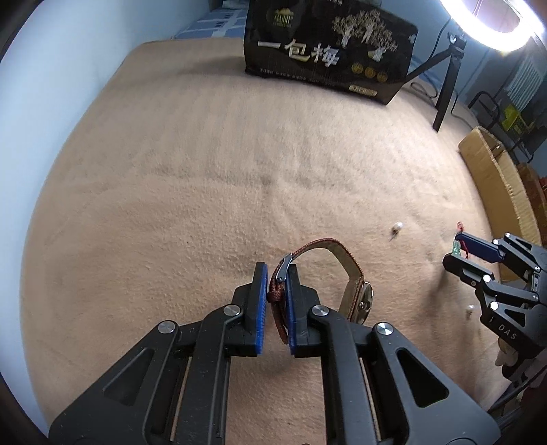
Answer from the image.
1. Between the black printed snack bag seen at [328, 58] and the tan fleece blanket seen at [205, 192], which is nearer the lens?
The tan fleece blanket
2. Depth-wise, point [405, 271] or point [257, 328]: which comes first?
Point [257, 328]
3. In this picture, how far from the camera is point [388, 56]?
19.8 cm
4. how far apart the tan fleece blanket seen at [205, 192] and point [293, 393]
16.7 cm
